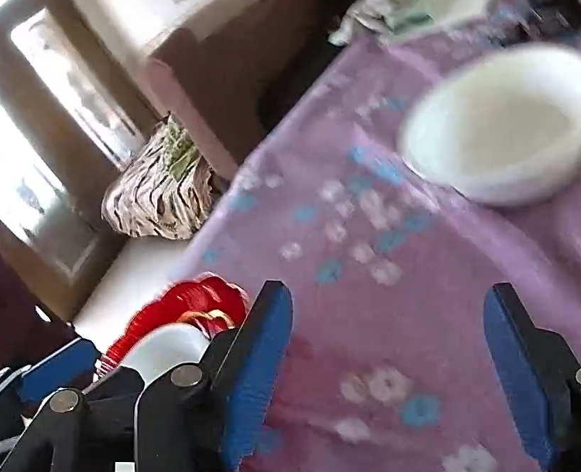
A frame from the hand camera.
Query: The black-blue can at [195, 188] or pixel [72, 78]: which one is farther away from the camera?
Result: Black-blue can not found
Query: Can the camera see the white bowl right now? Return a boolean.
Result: True
